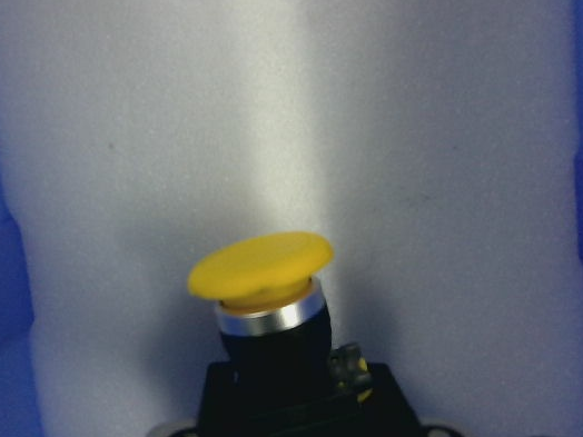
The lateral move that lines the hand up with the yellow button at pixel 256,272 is 1.3 centimeters left.
